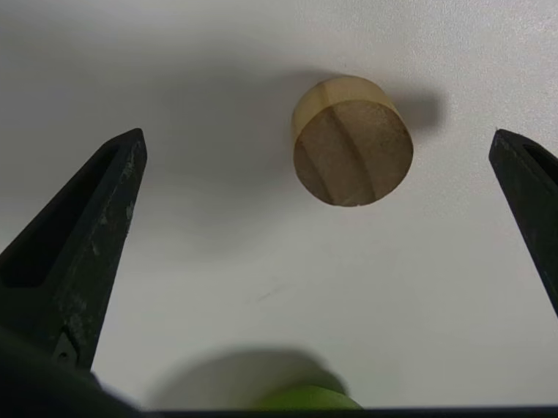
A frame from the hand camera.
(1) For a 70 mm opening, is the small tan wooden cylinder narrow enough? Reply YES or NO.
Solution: YES
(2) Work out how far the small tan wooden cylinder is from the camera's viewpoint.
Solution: about 125 mm
